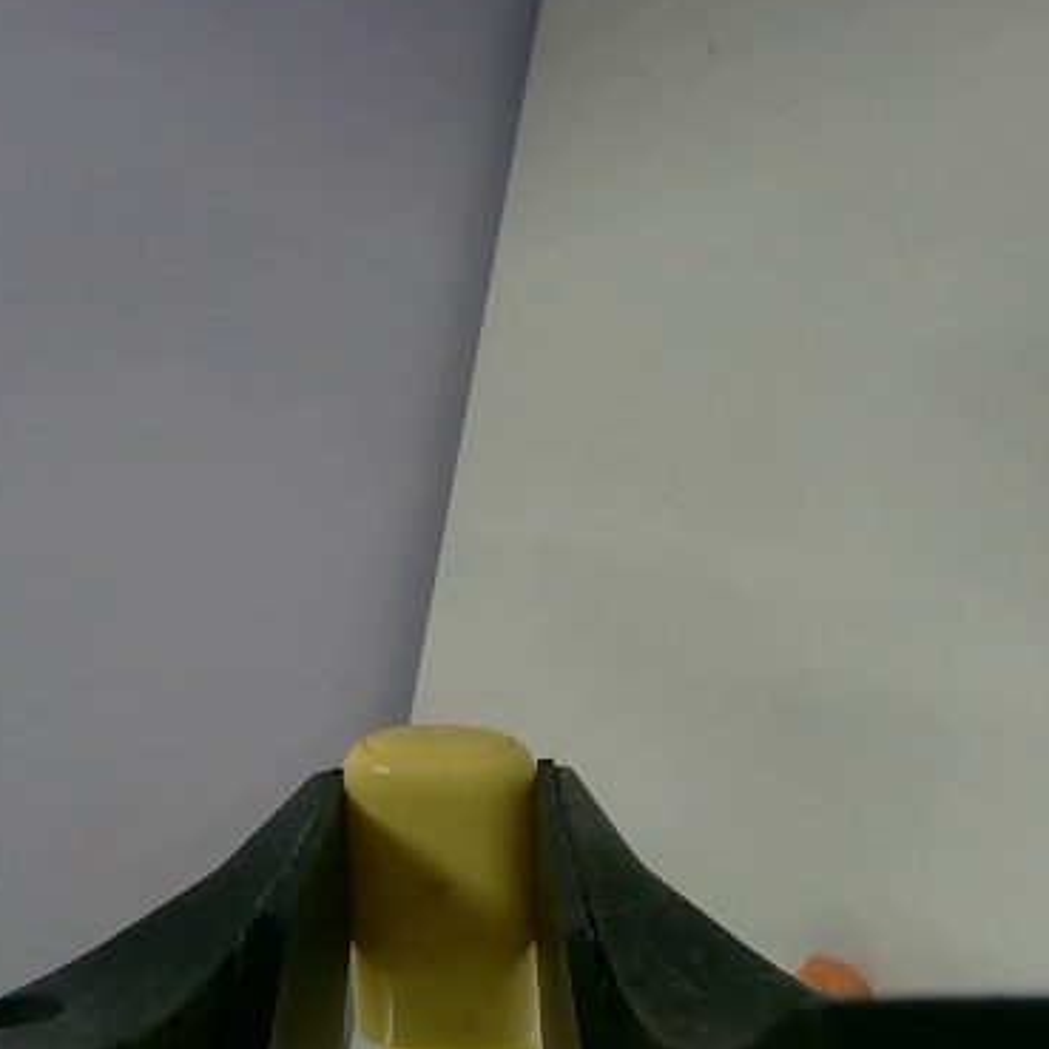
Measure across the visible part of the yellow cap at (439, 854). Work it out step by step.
Physical size ≈ 4.2 cm
Edge pixels: (438, 726), (442, 1047)
Apparent size = √((442 - 438)² + (1047 - 726)²) = 321 px
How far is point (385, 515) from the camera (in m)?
0.662
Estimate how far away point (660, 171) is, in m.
0.511
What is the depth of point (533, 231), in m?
0.620
